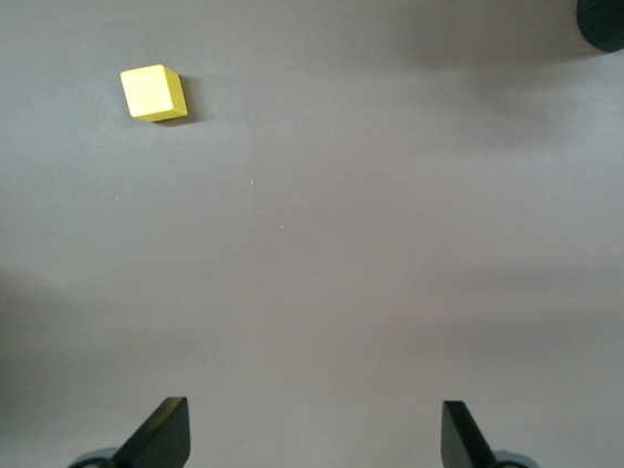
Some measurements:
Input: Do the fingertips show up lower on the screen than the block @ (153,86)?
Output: yes
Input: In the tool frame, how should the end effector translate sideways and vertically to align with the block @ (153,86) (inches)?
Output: left by 7.9 in; up by 8.2 in
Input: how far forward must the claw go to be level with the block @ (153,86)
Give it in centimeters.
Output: approx. 33.7 cm
